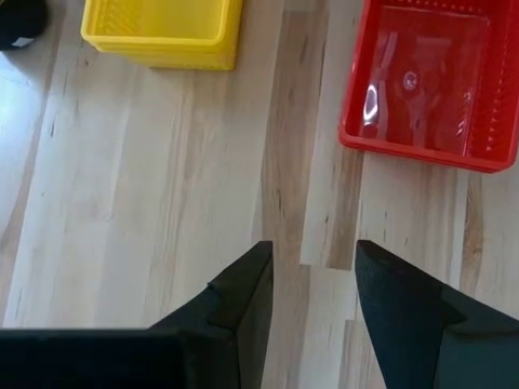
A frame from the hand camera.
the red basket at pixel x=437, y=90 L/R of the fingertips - Right
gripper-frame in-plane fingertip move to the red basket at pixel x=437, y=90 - 12 cm to the right, 4 cm up
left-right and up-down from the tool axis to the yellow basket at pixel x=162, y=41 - 10 cm to the left, 8 cm up
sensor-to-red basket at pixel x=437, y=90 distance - 30 cm
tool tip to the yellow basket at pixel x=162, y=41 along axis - 19 cm
